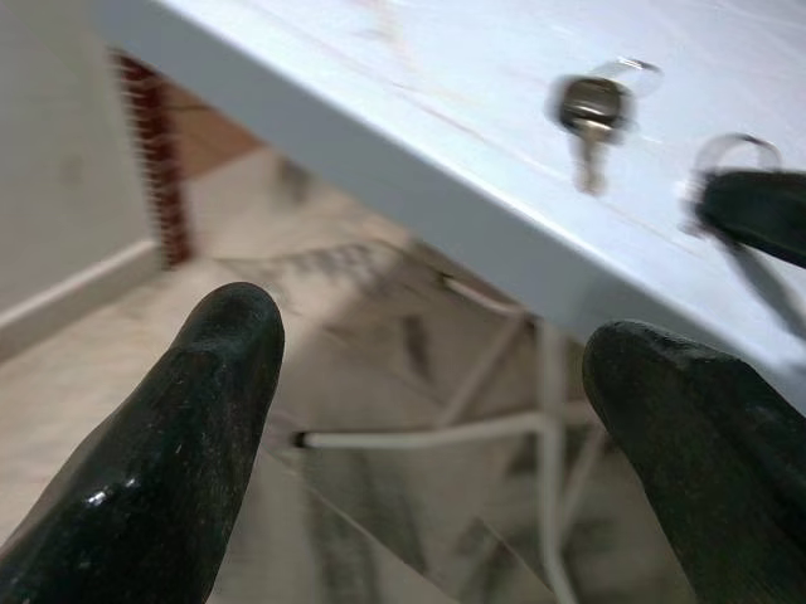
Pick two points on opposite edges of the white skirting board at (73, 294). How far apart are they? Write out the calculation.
Actual size ≈ 6.9 cm
Endpoints: (66, 279), (84, 314)
Apparent size = √((84 − 66)² + (314 − 279)²) = 39 px
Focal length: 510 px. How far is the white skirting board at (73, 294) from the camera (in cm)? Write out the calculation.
Depth = focal length × actual size / apparent size = 510 × 6.9 / 39 = 90.2 cm
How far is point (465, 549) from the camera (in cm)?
82.0
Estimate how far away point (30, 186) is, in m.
0.78
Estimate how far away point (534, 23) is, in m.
0.32
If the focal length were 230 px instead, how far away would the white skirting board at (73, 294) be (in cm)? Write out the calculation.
Depth = focal length × actual size / apparent size = 230 × 6.9 / 39 = 40.7 cm
